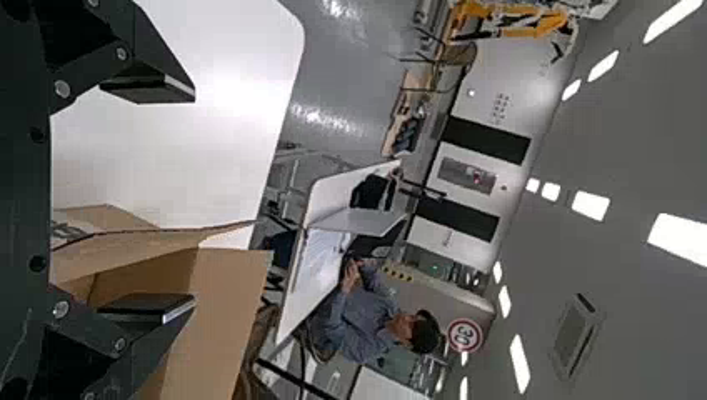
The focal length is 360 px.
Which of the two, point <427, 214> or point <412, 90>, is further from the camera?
point <427, 214>
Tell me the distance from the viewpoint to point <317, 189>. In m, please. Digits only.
1.11
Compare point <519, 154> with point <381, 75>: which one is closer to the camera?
point <381, 75>
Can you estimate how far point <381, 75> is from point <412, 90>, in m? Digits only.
0.95
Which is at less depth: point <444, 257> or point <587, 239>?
point <587, 239>
